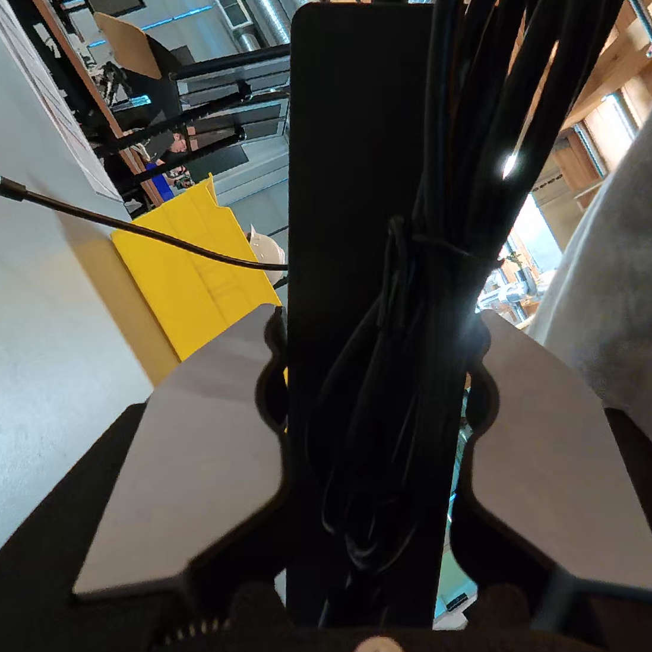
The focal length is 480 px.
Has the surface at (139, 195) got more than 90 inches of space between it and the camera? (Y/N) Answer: Y
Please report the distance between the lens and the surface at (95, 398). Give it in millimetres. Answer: Depth: 207 millimetres.
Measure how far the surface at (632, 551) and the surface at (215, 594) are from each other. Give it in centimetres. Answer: It comes to 5.7 centimetres.
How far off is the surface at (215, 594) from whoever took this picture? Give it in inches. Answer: About 2.6 inches from the camera.
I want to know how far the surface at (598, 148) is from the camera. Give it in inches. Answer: 122.0 inches from the camera.
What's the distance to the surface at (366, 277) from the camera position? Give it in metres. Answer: Approximately 0.108 metres.
